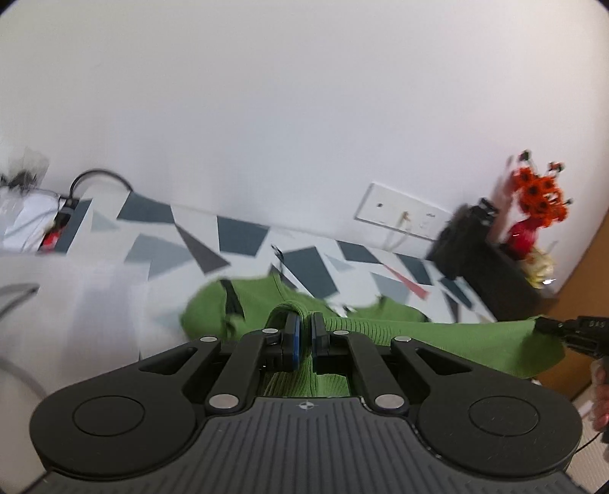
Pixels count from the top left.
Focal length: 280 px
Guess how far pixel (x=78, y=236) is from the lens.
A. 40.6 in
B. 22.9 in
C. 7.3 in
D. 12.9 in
D
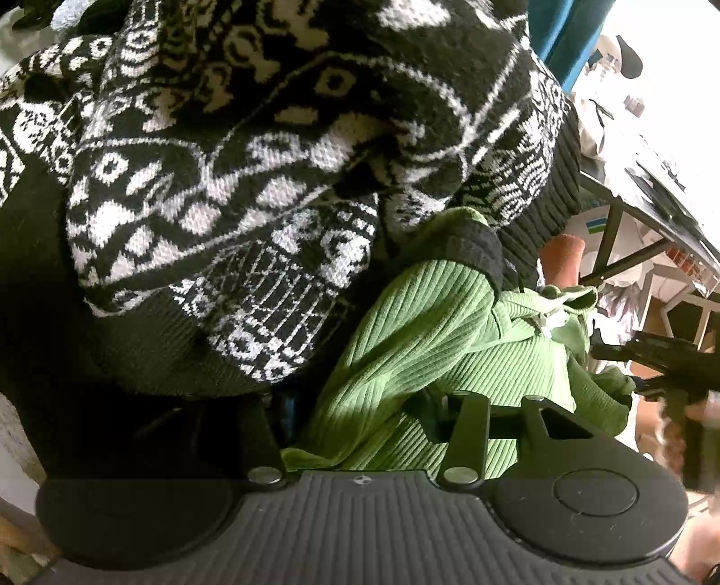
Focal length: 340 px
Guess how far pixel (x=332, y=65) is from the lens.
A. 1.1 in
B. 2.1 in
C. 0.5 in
B
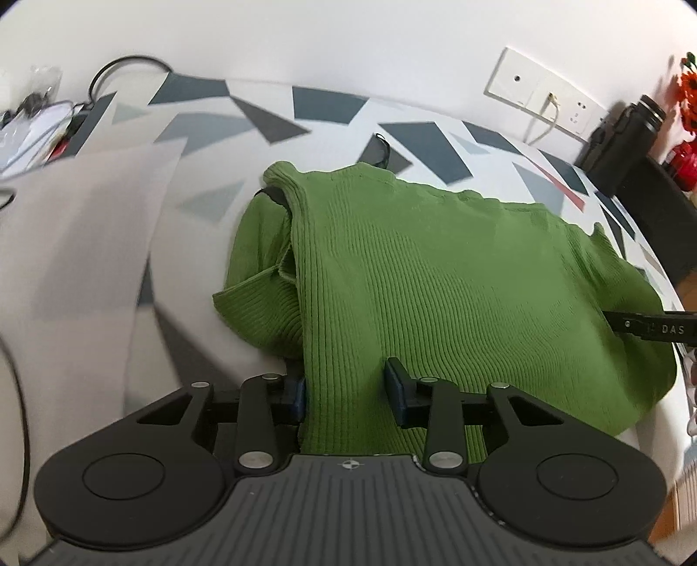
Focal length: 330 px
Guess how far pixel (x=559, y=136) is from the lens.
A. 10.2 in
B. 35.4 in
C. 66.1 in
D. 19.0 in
D
